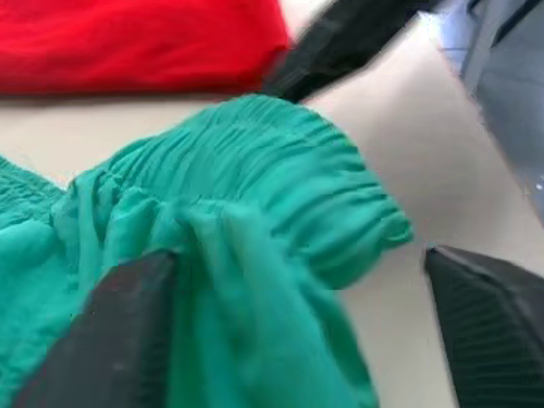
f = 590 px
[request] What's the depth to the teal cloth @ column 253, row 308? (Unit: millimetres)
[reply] About 94 millimetres from the camera.
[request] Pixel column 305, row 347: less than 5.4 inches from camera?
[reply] Yes
